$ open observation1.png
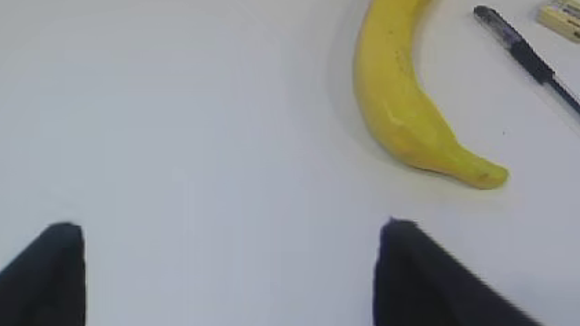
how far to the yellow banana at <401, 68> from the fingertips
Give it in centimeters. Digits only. 29.3
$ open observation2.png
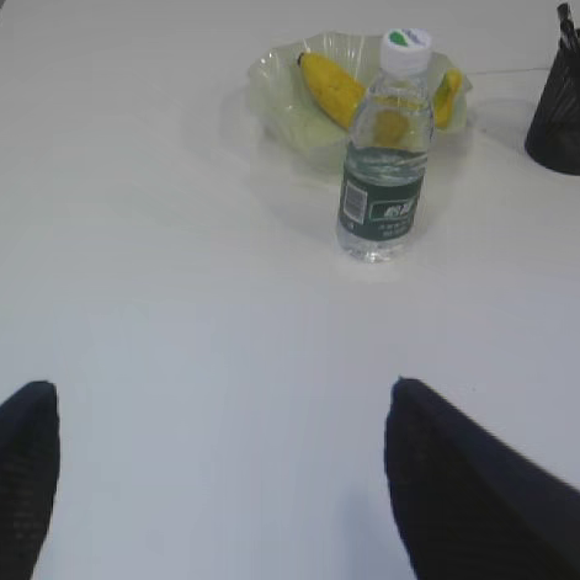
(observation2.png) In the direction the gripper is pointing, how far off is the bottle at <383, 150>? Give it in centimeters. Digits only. 32.8
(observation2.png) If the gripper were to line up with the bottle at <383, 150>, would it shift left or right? right
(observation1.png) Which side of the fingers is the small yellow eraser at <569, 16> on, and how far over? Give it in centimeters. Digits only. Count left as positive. -22.1
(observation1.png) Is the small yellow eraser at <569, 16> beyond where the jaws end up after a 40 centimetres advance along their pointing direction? no
